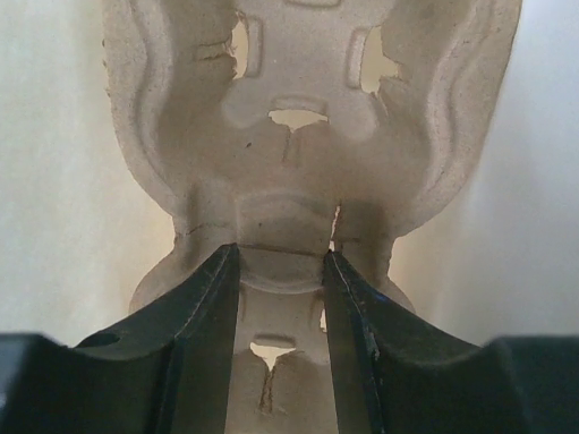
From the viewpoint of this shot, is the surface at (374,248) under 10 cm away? no
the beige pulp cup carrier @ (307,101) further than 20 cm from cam no
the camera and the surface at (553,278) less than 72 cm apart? yes
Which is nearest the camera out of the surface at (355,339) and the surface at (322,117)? surface at (355,339)
